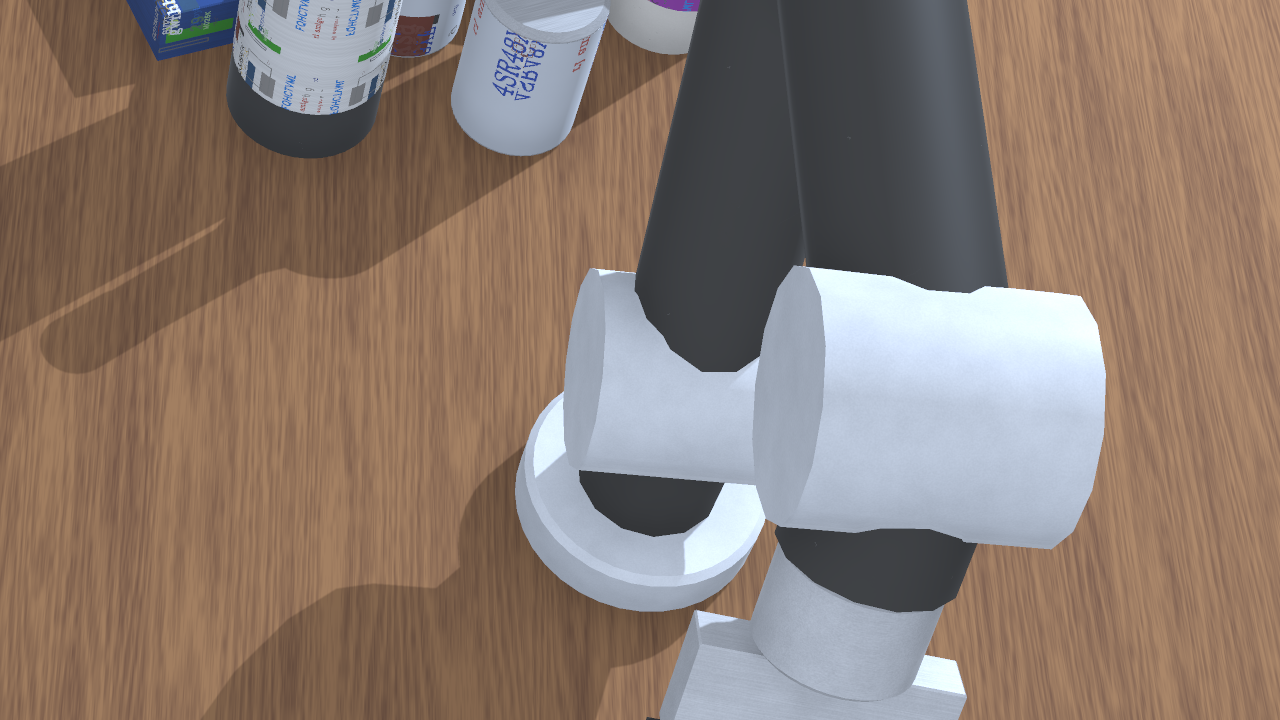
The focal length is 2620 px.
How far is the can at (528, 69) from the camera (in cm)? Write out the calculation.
Physical size ≈ 7.2 cm
Edges: (462, 52), (585, 84)
Size in pixels = √((585 - 462)² + (84 - 52)²) = 127 px
Distance = focal length · physical size / size in pixels = 2620 · 7.2 / 127 = 148.5 cm
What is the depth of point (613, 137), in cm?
156.2
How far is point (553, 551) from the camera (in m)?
1.368
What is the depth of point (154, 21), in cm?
149.9
